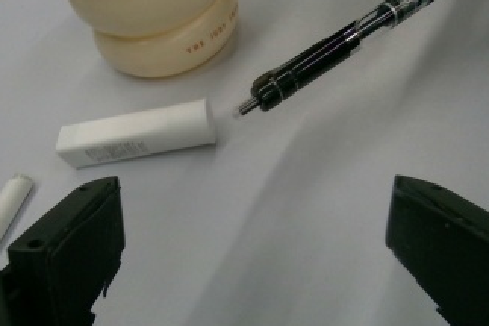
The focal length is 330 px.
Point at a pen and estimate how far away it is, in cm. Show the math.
Location: (280, 82)
Endpoints: (330, 37), (344, 58)
Span in the image = sqrt((344 - 330)^2 + (58 - 37)^2) = 25 px
Real span: about 1.1 cm
Distance = focal length * real span / span in the image = 330 * 1.1 / 25 = 14.5 cm
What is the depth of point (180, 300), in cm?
14.9
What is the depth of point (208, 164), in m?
0.184
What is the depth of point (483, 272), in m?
0.062
